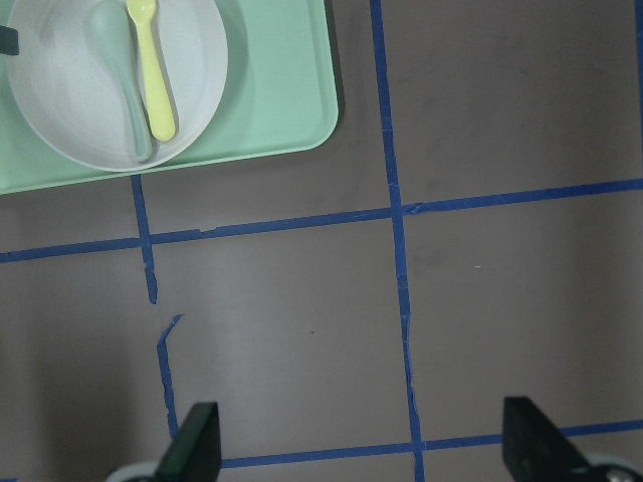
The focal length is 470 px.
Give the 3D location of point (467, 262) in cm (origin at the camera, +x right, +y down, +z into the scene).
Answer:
(14.0, 1.9, 45.3)

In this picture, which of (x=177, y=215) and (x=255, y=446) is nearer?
(x=177, y=215)

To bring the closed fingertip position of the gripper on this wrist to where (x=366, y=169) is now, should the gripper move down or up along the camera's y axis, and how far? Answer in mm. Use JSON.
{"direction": "up", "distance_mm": 128}

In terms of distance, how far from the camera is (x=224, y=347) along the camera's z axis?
0.47 metres

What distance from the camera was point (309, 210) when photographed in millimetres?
448

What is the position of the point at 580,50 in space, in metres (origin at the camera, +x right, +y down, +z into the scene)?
(0.235, -0.175, 0.424)

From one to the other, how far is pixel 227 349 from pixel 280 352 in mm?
54

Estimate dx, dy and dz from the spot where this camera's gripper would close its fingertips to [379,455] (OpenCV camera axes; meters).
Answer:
(0.046, 0.162, 0.322)

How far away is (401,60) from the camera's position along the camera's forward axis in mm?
428

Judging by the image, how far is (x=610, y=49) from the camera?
423mm

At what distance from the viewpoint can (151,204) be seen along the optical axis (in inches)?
17.74

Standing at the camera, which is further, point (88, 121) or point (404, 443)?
point (404, 443)

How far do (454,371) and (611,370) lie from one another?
157 mm

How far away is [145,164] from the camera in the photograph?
1.455 ft

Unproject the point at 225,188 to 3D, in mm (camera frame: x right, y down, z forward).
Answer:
(-93, -52, 447)

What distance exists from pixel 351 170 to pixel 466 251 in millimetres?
137

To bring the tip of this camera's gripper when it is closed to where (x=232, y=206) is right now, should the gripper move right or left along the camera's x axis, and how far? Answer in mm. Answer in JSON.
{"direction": "left", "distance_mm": 99}

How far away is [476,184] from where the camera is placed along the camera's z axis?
1.451 feet

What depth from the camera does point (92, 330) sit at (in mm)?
469

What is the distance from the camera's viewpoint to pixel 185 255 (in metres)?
0.46

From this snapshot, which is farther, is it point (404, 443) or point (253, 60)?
point (404, 443)

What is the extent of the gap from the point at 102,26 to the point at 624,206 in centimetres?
51.5

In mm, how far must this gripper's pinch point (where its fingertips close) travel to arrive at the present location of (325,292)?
299

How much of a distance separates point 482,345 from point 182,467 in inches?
15.95

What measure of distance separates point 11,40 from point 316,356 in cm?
39.2
